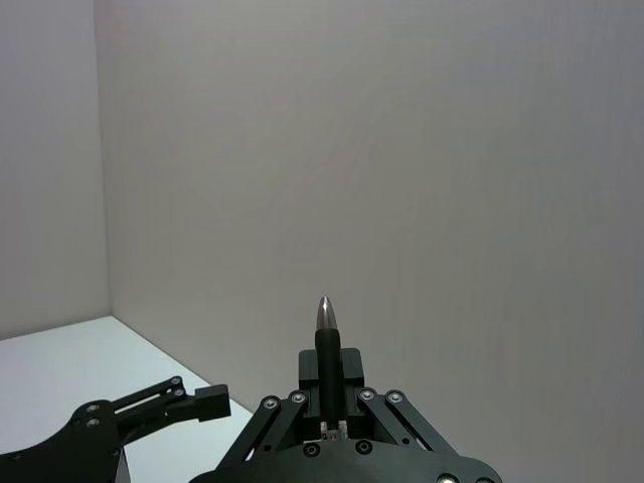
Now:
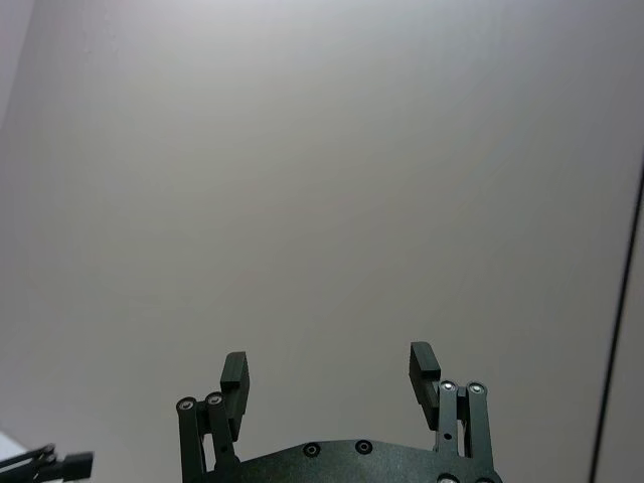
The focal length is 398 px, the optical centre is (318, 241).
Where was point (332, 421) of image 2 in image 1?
[540, 340]
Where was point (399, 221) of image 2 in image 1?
out of view
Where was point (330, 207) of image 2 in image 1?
[497, 22]
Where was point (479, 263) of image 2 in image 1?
out of view
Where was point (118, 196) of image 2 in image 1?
[213, 108]
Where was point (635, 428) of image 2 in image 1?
out of view
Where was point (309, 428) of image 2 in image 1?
[502, 350]
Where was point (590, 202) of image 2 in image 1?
out of view
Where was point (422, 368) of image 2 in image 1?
on the gripper
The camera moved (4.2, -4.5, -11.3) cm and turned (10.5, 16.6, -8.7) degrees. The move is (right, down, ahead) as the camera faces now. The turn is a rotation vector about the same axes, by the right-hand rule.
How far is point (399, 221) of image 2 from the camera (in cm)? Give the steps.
Match in image 1: out of view, so can't triangulate
Depth ≈ 38.7 cm
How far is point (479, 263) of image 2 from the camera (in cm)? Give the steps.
Match in image 1: out of view, so can't triangulate
Depth ≈ 34.8 cm
